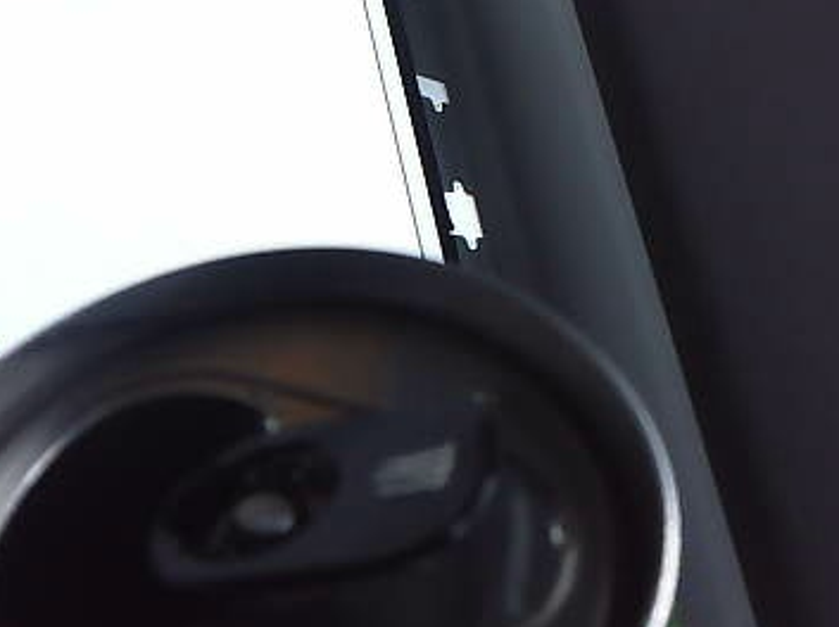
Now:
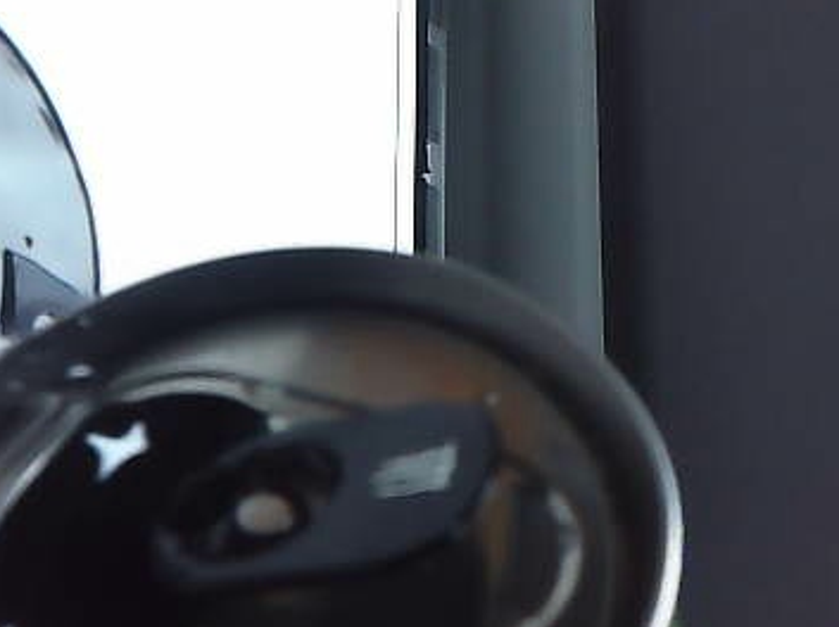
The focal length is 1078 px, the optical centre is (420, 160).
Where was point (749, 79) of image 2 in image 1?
[748, 55]
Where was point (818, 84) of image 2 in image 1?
[816, 41]
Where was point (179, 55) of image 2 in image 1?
[161, 182]
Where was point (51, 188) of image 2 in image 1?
out of view
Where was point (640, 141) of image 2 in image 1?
[660, 143]
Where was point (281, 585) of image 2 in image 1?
on the gripper
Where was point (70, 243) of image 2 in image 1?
out of view
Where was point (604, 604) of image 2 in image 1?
on the gripper
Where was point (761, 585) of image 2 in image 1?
out of view
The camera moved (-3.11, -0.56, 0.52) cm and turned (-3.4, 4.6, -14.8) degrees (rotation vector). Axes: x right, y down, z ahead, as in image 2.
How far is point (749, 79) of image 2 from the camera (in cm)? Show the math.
In image 1: (748, 55)
Lens distortion: small
Corrected for the turn = (748, 55) rotated by (3.4, -4.6, 14.8) degrees = (681, 69)
Disparity in x = 681 − 749 = -68 px
Pixels from centre = 681 − 420 = 261 px
Depth = (focal length × move right − pixels from centre × move ahead) ÷ disparity = (1078 × (-3.11) − 261 × 0.52) ÷ (-68) = (-3352.58 − 135.72) ÷ (-68) = -3488.3 ÷ (-68) = 51.3 cm
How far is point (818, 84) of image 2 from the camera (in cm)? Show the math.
In image 1: (816, 41)
Lens distortion: small
Corrected for the turn = (816, 41) rotated by (3.4, -4.6, 14.8) degrees = (748, 73)
Disparity in x = 748 − 818 = -70 px
Pixels from centre = 748 − 420 = 328 px
Depth = (focal length × move right − pixels from centre × move ahead) ÷ disparity = (1078 × (-3.11) − 328 × 0.52) ÷ (-70) = (-3352.58 − 170.56) ÷ (-70) = -3523.14 ÷ (-70) = 50.3 cm
